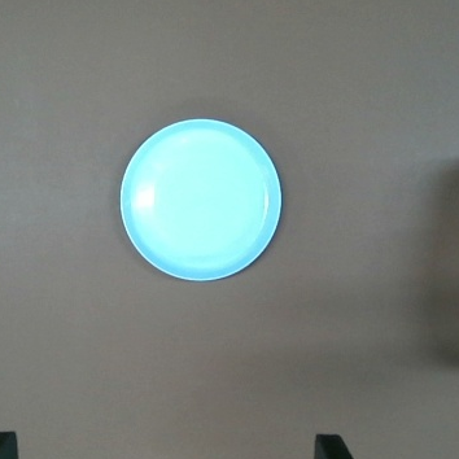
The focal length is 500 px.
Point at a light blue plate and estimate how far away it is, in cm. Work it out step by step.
Location: (200, 188)
Opposite edges: (200, 119), (200, 280)
Apparent size = 280 − 119 = 161 px
True size ≈ 18.6 cm
Distance from the camera = focal length × true size ÷ apparent size = 500 × 18.6 ÷ 161 = 57.8 cm
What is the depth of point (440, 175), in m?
0.60
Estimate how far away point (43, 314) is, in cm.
61.1
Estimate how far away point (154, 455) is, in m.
0.62
